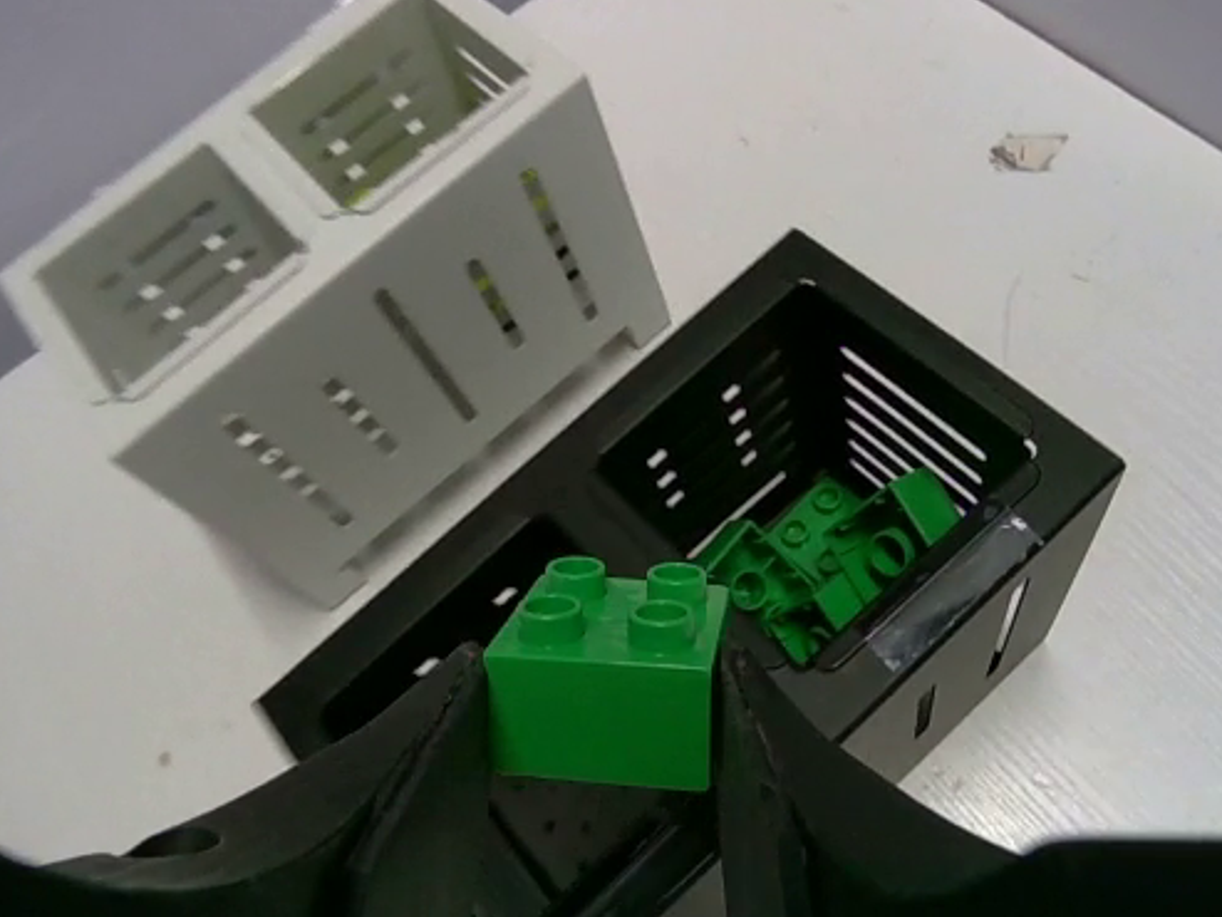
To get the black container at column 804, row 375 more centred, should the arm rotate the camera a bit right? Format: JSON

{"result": "yes"}

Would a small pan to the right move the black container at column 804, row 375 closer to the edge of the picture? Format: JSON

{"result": "no"}

